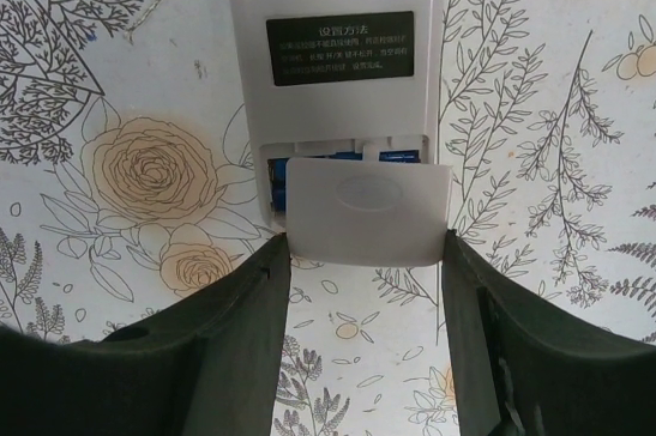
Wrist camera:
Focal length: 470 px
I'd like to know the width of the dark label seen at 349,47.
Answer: about 1.6 cm
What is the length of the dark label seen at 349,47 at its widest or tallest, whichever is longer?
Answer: about 3.6 cm
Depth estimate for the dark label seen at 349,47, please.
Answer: about 12.0 cm
